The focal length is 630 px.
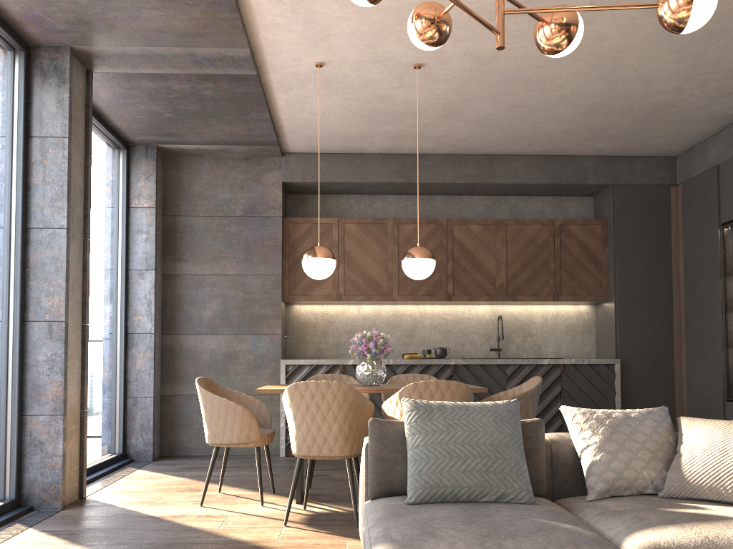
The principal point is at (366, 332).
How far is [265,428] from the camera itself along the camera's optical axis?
14.8ft

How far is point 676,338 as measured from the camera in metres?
6.46

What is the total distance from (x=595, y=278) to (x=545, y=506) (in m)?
4.63

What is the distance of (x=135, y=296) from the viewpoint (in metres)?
5.97

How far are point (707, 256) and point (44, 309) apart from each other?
5.67 m

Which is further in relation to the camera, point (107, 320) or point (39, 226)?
point (107, 320)

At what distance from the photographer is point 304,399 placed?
3574 millimetres

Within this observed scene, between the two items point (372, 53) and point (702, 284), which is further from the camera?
point (702, 284)

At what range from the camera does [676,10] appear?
2.14 meters

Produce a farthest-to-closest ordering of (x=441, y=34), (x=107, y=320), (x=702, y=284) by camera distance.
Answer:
(x=702, y=284) → (x=107, y=320) → (x=441, y=34)

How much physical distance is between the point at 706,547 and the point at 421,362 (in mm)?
4253

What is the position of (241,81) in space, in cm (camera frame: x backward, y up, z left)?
(-466, 185, 92)

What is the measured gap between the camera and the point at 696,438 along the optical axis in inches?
105

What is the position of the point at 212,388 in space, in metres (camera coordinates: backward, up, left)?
(-4.48, -0.40, 1.09)

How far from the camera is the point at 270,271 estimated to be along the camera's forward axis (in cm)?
636

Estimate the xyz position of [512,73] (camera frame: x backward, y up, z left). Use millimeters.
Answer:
(-4647, 1907, -1076)

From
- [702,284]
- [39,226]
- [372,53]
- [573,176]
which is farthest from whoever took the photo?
[573,176]

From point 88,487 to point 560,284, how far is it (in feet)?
15.8

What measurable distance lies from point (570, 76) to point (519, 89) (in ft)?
1.32

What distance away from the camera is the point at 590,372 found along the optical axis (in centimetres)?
635

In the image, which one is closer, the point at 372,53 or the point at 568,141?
the point at 372,53

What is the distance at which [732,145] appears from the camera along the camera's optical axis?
222 inches

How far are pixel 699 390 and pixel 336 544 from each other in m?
4.47
